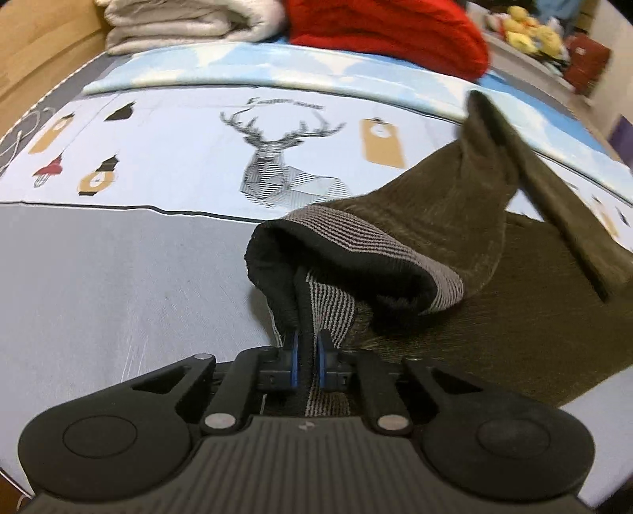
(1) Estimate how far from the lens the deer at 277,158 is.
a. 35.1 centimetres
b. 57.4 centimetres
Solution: a
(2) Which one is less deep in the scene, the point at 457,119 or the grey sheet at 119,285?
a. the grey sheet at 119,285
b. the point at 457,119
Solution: a
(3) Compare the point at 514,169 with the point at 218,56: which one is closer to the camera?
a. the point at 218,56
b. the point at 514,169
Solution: b
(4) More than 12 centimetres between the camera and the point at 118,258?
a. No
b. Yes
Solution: b
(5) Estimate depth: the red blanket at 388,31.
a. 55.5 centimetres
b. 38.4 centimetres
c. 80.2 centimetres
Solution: a
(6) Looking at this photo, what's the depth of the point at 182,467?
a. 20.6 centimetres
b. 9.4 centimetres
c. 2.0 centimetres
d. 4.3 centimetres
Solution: d
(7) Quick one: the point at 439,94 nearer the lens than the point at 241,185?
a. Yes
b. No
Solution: b
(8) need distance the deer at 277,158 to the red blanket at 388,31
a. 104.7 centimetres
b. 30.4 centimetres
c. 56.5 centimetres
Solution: c
